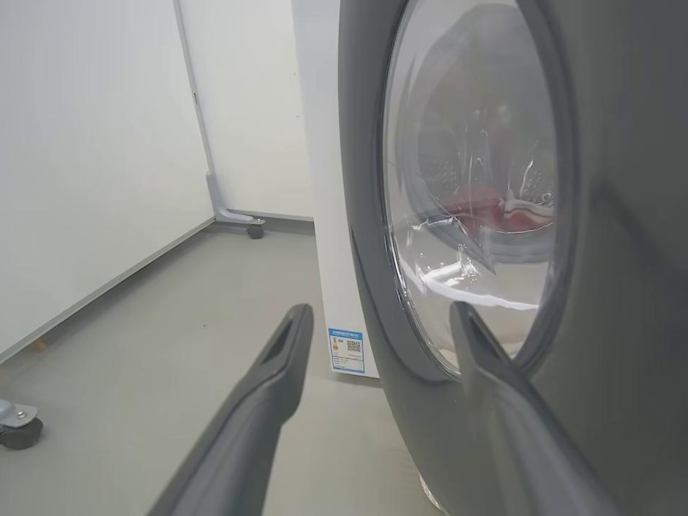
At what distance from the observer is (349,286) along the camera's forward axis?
20.90 inches

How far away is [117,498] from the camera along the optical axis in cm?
42.6

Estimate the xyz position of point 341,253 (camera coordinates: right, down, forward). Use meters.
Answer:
(-0.002, -0.006, 0.507)

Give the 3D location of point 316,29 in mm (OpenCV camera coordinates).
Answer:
(-30, -255, 400)

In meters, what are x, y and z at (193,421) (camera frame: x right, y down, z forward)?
(-0.221, 0.243, 0.522)

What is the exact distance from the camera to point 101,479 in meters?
0.440

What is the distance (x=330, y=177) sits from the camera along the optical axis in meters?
0.454

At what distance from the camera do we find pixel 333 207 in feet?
1.559

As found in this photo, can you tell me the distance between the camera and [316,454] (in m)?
0.506

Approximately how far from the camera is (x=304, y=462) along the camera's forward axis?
19.44 inches

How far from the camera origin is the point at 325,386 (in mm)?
610

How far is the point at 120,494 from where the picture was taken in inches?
16.92
